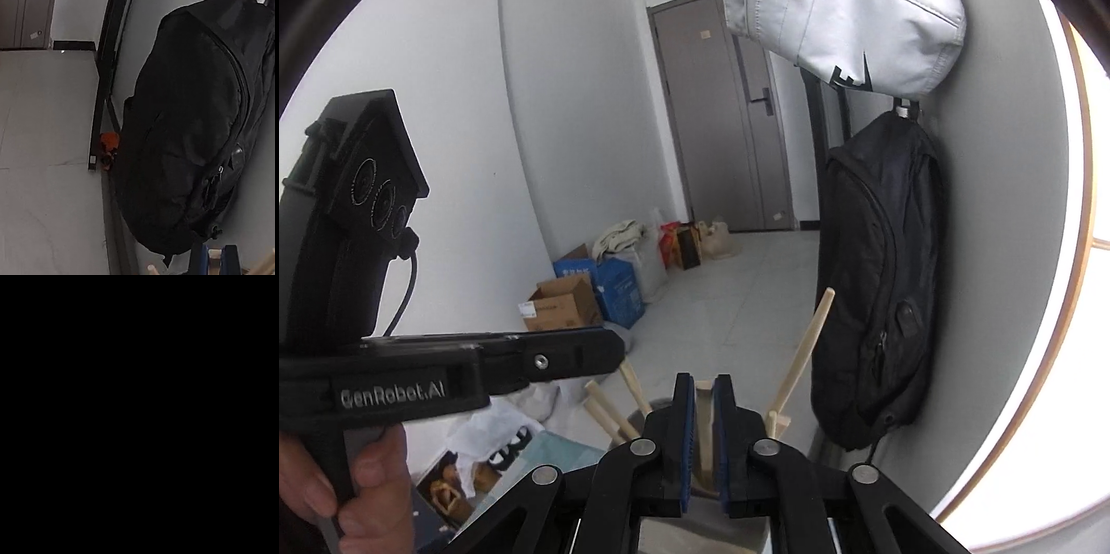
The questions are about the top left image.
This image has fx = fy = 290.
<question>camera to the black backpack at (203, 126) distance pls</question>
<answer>Roughly 0.36 meters from the viewpoint.</answer>
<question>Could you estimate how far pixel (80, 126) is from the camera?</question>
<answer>It's about 1.40 meters away.</answer>
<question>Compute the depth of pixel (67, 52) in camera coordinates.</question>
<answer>That's 2.25 meters.</answer>
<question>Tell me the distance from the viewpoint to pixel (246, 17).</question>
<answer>0.37 meters or so.</answer>
